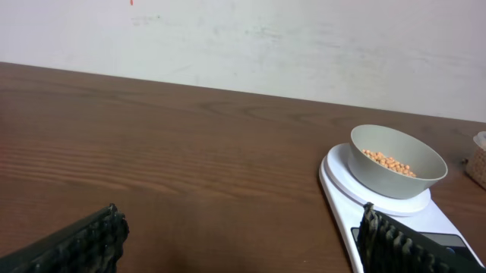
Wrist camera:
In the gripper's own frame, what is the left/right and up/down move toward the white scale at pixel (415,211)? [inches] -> Right: 8.3 in and down: 5.7 in
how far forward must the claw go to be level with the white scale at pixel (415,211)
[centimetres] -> 16.0 cm
